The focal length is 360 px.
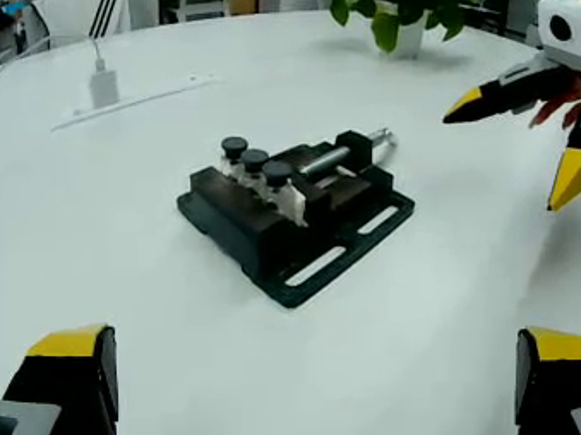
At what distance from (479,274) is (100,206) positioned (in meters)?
0.306

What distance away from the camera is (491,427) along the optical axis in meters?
0.149

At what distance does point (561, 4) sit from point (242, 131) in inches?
13.60

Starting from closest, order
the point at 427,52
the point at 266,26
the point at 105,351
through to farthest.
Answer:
the point at 105,351, the point at 427,52, the point at 266,26

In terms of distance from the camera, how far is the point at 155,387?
0.167 metres

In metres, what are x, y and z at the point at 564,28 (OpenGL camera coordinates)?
(0.214, 0.142, -0.193)

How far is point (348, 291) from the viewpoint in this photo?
228 mm

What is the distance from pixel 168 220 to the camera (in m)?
0.273

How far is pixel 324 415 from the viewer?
16.3cm

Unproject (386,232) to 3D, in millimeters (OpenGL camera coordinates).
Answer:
(72, -12, -269)

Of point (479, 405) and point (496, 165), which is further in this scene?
point (496, 165)

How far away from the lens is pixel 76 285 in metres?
0.214

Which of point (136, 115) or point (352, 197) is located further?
point (136, 115)

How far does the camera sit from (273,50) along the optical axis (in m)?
0.719

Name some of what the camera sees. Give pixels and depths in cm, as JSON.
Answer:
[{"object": "vise", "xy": [297, 208], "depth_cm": 22.7}, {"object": "stoppers", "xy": [254, 160], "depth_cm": 22.6}]

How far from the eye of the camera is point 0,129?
0.390 metres

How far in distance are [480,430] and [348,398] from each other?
0.075 meters

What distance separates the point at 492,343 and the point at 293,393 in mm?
125
